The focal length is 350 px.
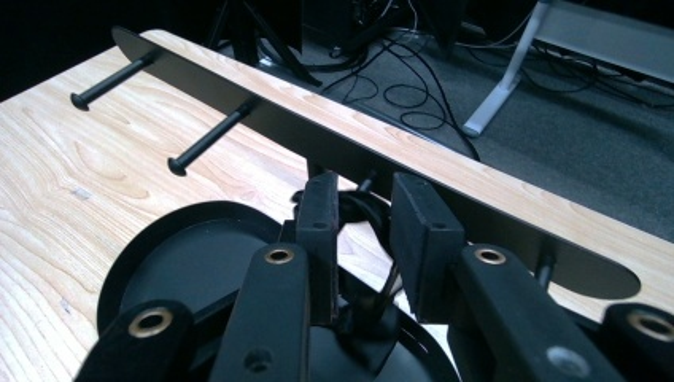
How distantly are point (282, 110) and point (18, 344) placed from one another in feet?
0.991

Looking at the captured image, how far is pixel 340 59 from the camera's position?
161.2 cm

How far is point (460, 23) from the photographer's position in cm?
134.7

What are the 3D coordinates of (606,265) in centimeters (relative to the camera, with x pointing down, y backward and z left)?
(2.3, -10.4, -8.2)

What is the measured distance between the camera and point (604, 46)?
1.183 meters

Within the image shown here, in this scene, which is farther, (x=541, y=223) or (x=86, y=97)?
(x=541, y=223)

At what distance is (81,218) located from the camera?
0.341 m

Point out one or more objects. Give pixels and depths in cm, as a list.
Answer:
- black peg rack (318, 136): 13.7 cm

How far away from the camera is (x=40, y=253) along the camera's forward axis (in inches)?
12.49

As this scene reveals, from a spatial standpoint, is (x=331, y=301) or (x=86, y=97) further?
(x=86, y=97)

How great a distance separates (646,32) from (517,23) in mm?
527

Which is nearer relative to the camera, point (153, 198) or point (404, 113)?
point (153, 198)

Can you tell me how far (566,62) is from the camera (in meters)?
1.591

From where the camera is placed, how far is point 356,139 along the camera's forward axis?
409mm

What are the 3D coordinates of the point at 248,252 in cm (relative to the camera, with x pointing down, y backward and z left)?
(5.6, -31.4, 8.0)

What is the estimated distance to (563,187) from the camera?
3.858 ft

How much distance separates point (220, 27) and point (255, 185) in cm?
128.5

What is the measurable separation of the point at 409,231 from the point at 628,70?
193.9cm
